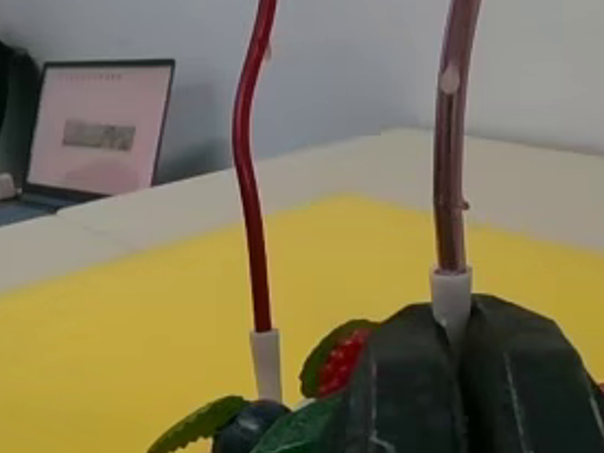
Please tell me the depth of the spot at (430, 410) as seen from the camera. Give it in centimeters. No need to be exact. Format: JSON
Answer: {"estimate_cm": 7}
I'd like to know the distance between the spot at (303, 434) and the spot at (430, 410). Give it in centimeters. No need to be exact. Format: JSON
Answer: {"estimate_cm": 5}
Tell me the distance between the camera and the spot at (552, 359). Give it in centimeters. No need to be exact. Format: JSON
Answer: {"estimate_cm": 8}
Need the camera-distance difference: the spot at (307, 416) minus the spot at (517, 449). Give it in centimeters. No need to be exact. Format: JSON
Answer: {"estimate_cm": 6}
Depth ordering question: the spot at (495, 405) in front of the spot at (303, 434) relative to the camera? Format: JSON
Answer: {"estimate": true}
Between the spot at (307, 416) and the spot at (552, 359), how far is it? Give it in centimeters. No need to be exact. Format: JSON
Answer: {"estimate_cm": 5}
